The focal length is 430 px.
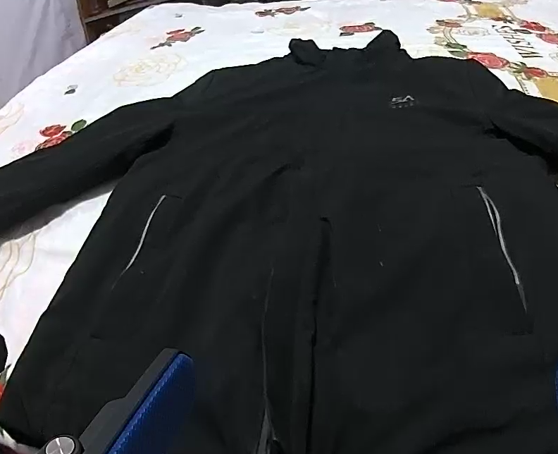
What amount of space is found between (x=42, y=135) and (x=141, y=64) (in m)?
0.34

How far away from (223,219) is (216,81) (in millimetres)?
348

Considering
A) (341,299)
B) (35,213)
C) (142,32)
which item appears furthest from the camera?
(142,32)

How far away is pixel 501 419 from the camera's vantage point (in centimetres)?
23.2

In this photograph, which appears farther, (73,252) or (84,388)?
(73,252)

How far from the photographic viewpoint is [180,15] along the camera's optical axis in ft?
4.38

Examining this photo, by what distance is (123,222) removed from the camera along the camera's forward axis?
0.46 meters

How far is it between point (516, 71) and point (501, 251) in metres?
0.55

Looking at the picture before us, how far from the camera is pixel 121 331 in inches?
13.90

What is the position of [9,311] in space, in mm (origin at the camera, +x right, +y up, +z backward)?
(-323, -93, -432)

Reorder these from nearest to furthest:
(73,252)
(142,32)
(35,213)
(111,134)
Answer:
1. (73,252)
2. (35,213)
3. (111,134)
4. (142,32)

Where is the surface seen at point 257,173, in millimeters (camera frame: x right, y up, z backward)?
(-24, 58, -478)

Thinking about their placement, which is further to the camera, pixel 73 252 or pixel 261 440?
pixel 73 252

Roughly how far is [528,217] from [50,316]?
0.47 metres

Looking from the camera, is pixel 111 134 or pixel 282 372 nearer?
pixel 282 372

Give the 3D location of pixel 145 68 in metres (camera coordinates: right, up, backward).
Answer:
(-0.332, 0.369, -0.955)

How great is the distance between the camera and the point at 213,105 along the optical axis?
620mm

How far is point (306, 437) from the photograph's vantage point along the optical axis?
9.86 inches

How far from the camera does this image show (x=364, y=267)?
1.128 feet

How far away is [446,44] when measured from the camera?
2.729 feet

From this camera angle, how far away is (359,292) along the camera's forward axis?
32.7 cm

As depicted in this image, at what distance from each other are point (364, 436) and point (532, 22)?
118.4 centimetres

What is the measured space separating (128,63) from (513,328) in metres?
1.04
